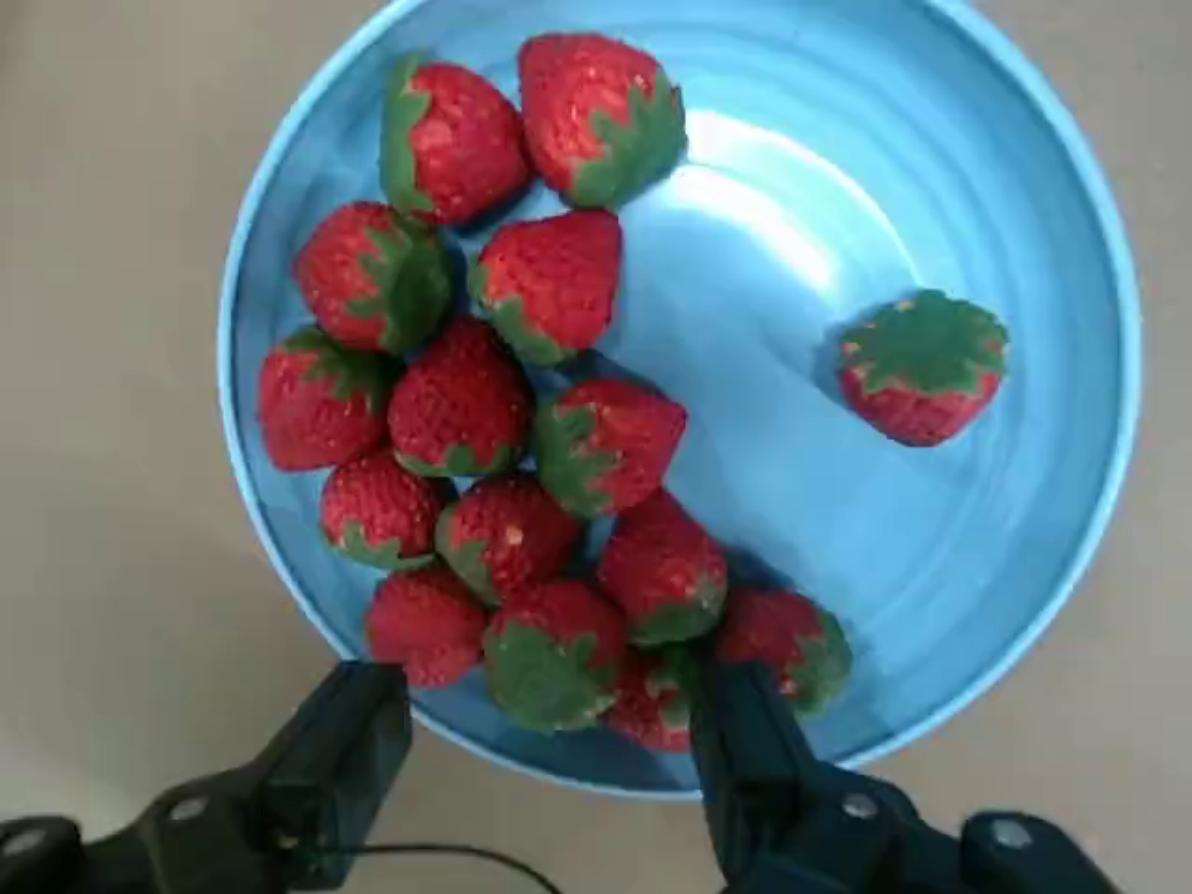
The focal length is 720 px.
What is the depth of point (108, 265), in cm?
18.6
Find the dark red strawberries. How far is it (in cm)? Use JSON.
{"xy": [503, 449], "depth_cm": 15.9}
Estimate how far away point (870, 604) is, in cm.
18.5
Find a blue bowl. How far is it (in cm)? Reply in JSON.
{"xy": [1045, 280], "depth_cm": 14.7}
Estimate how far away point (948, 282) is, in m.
0.159
